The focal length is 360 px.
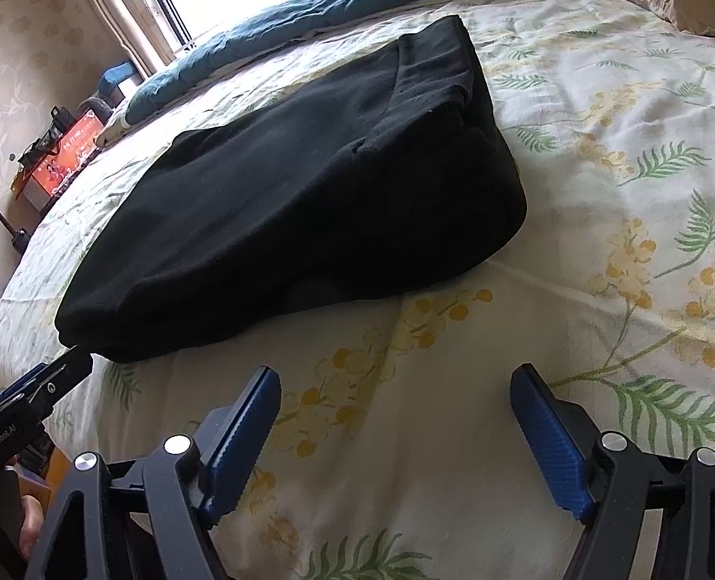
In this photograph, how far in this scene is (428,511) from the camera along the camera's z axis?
0.103 meters

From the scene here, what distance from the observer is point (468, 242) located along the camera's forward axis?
13.3 cm

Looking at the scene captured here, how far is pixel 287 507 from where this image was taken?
12.4 cm

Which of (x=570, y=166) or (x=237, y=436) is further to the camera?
(x=570, y=166)

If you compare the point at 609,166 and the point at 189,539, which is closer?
the point at 189,539

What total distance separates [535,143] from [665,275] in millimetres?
113

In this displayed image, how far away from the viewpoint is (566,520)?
3.18 inches

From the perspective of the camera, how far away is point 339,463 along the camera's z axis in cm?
12.5

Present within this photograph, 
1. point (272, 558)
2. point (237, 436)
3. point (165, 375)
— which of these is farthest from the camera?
point (165, 375)

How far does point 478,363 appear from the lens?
0.402 feet

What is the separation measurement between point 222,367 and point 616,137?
259 mm

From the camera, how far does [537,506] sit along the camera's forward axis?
0.288 ft

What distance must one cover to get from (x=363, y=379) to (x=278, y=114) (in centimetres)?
18.8

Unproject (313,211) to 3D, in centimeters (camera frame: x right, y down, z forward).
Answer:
(-1.6, -2.8, 12.6)

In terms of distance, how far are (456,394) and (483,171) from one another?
79 mm

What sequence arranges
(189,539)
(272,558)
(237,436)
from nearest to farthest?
1. (189,539)
2. (237,436)
3. (272,558)

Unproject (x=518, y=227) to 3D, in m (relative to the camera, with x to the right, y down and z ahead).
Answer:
(0.061, -0.024, 0.126)

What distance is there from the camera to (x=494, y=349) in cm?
12.3

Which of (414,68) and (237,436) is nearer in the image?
(237,436)

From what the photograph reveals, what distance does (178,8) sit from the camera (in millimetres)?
1405

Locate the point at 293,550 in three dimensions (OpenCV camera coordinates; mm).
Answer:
(-29, 103, 114)

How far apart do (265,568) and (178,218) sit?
190 mm

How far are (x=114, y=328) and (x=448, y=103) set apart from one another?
19.6 centimetres
